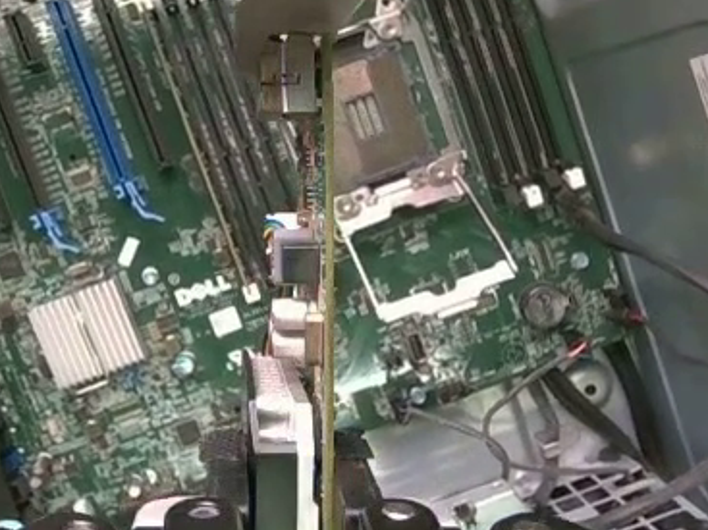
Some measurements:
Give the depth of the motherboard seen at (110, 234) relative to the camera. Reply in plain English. Close to 36.1 cm.
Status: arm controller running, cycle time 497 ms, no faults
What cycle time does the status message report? 497 ms
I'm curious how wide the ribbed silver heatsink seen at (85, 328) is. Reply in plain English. Something like 4.2 cm.
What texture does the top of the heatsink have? Parallel ridges
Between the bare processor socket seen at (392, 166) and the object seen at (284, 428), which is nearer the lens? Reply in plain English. The object seen at (284, 428) is nearer the lens.
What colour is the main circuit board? The main circuit board is green.
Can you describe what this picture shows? It shows the inside of a computer case, with a motherboard, slots, a heatsink and cables, and an upright part with a row of connectors across the middle of the view.
